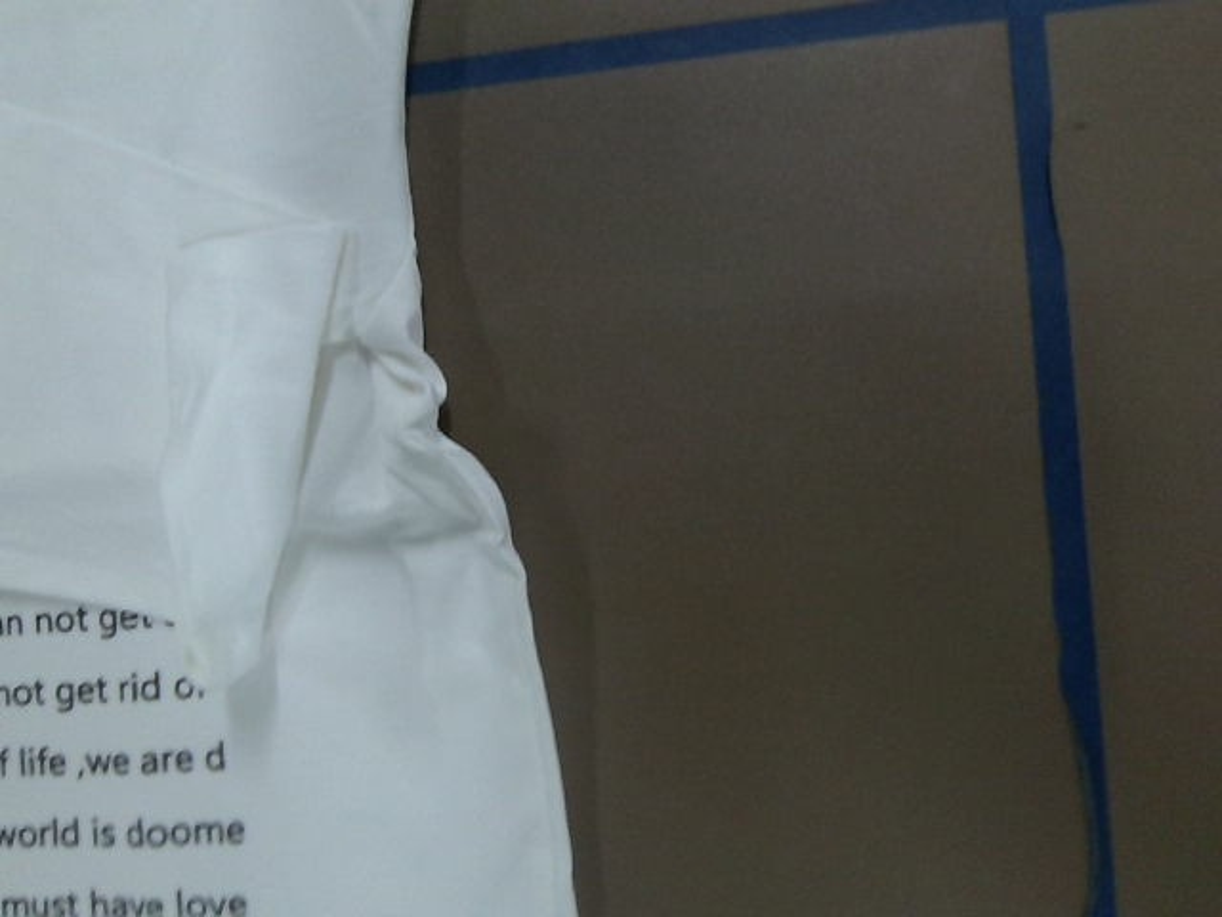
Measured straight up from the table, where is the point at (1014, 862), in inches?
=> 0
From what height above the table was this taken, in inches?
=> 10
